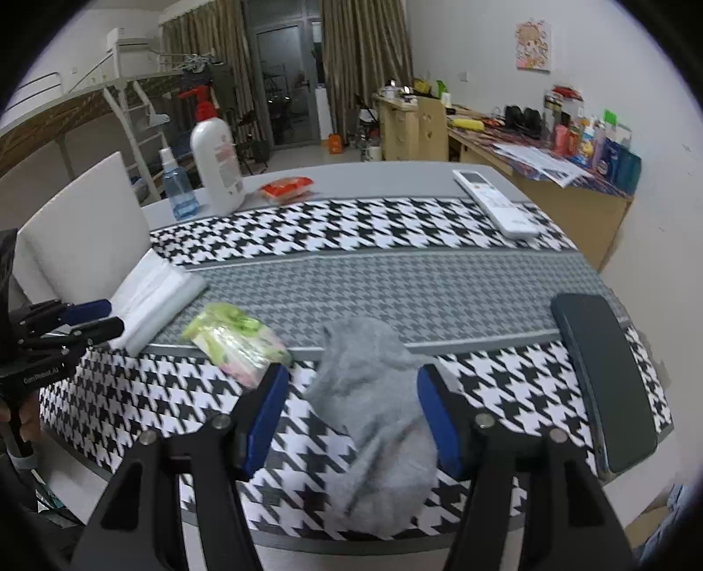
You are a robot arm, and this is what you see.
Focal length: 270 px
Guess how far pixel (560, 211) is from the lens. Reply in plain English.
In this image, the depth of pixel (560, 211) is roughly 20.5 inches.
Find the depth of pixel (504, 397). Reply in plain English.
The camera is separated from pixel (504, 397) by 5.8 inches.
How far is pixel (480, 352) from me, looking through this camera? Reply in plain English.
The camera sees pixel (480, 352) at a depth of 6.9 inches.
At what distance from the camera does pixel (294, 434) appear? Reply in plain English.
In camera coordinates, pixel (294, 434) has a depth of 5.7 inches.
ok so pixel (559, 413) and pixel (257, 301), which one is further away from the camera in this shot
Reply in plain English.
Ranking pixel (559, 413) and pixel (257, 301) by depth, the farther comes out as pixel (257, 301).
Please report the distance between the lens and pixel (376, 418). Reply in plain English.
The distance from the camera to pixel (376, 418) is 5.6 inches.
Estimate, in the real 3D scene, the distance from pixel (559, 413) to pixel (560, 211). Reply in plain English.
A straight line from pixel (559, 413) to pixel (560, 211) would be 25.2 inches long.
